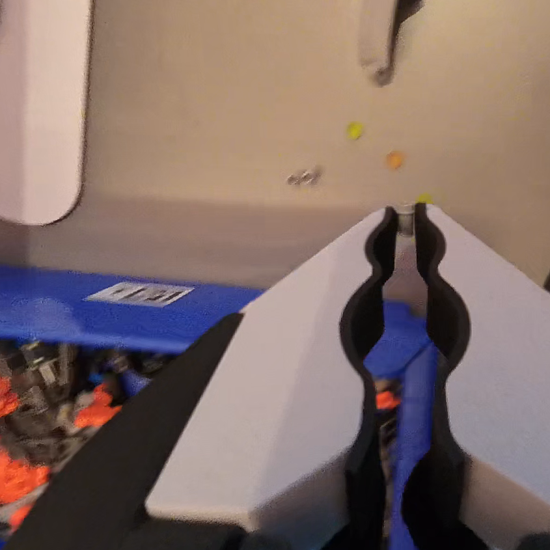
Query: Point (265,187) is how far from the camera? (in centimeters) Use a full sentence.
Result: Seen from the camera, point (265,187) lies at a depth of 28.5 cm.
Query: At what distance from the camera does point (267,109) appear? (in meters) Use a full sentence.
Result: The z-distance from the camera to point (267,109) is 0.272 m.
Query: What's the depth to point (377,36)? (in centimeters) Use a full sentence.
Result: In this image, the depth of point (377,36) is roughly 22.8 cm.
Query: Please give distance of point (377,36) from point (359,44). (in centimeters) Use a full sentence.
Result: The actual distance between point (377,36) and point (359,44) is close to 1.9 cm.
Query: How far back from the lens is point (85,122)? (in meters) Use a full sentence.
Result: The camera is separated from point (85,122) by 0.307 m.
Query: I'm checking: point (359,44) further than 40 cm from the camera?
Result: no
